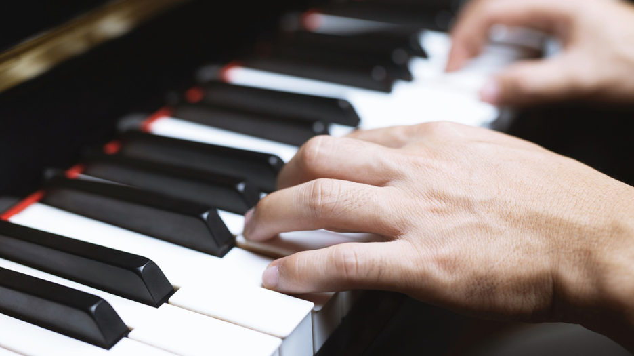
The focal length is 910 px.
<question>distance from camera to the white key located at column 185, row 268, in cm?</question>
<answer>39.6 cm</answer>
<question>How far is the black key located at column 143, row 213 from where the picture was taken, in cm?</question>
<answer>42.2 cm</answer>
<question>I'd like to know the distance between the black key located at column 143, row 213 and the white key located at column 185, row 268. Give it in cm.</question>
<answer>4.2 cm</answer>
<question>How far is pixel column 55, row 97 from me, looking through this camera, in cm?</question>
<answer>47.3 cm</answer>
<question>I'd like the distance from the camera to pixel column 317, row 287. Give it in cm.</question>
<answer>37.2 cm</answer>
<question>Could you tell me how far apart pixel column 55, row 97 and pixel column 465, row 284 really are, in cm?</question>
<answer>23.6 cm</answer>
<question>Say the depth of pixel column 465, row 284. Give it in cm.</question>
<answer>37.5 cm</answer>
